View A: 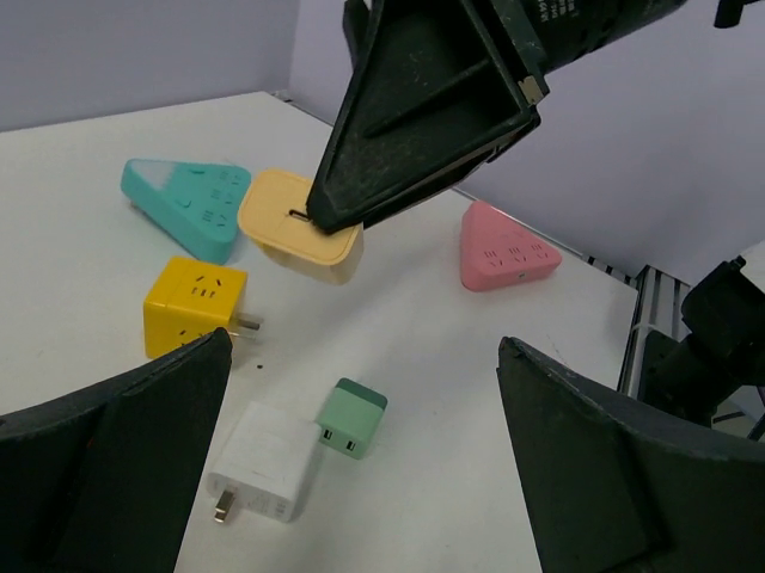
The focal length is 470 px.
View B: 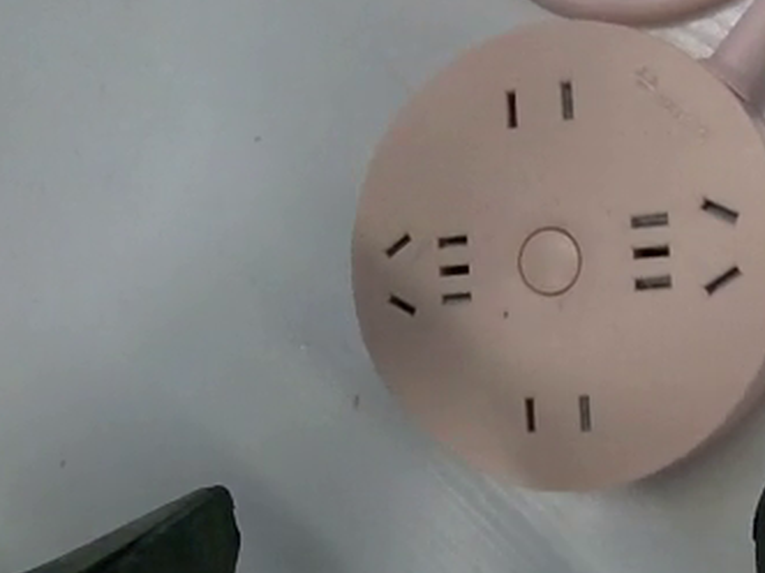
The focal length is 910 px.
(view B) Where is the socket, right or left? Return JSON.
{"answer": "right"}

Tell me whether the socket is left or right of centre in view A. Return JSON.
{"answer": "right"}

